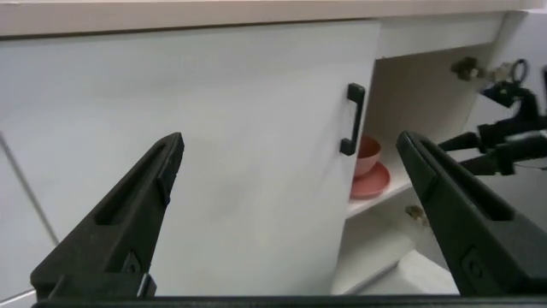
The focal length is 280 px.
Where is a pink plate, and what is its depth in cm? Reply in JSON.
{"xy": [371, 183], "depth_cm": 60.4}
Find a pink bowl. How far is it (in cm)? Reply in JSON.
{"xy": [369, 148], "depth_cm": 65.6}
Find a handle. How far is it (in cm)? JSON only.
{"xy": [355, 90], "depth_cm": 35.5}
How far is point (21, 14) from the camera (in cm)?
16.6
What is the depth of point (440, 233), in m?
0.100
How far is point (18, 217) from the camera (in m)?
0.223
